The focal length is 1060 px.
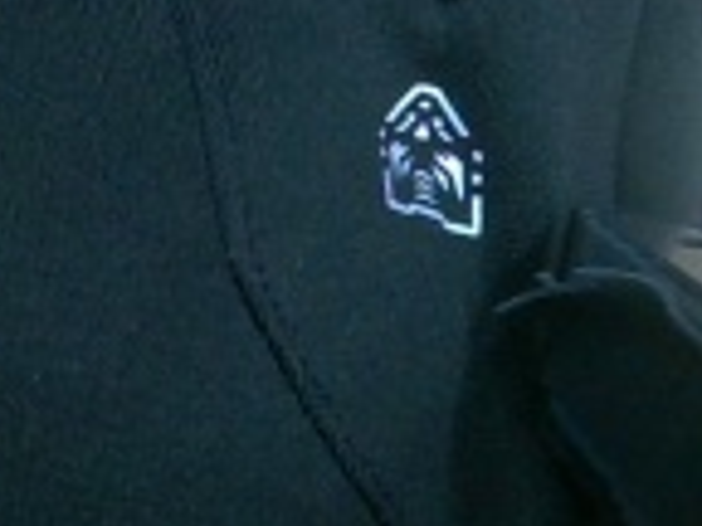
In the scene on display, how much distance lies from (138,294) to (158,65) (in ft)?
0.065

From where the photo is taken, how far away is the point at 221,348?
0.089 meters

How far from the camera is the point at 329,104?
96 mm

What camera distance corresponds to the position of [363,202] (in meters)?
0.097

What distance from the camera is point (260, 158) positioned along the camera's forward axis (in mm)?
92

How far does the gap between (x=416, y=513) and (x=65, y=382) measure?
1.26 inches

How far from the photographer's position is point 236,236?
9.0cm

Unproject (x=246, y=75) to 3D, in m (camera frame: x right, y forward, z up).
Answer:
(-0.009, 0.092, 0.016)

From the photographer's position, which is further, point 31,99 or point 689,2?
point 689,2

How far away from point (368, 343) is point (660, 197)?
0.111 ft

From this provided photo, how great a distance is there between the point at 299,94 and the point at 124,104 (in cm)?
1.6

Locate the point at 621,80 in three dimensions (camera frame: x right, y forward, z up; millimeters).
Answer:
(25, 110, 17)

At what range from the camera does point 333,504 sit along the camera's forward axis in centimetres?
9.0

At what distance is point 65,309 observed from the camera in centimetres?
8.5

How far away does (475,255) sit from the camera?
0.102 meters

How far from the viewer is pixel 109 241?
0.087 metres

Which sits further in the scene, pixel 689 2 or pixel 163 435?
pixel 689 2

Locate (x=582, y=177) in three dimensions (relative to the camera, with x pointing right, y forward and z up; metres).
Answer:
(0.021, 0.106, 0.008)

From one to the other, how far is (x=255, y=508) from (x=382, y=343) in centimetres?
1.8
